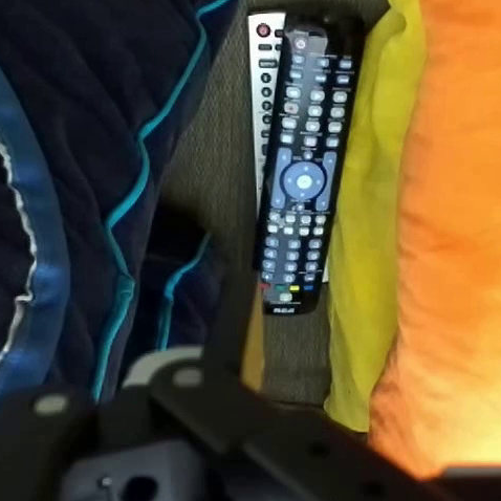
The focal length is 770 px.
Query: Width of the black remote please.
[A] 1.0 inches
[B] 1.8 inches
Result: [B] 1.8 inches
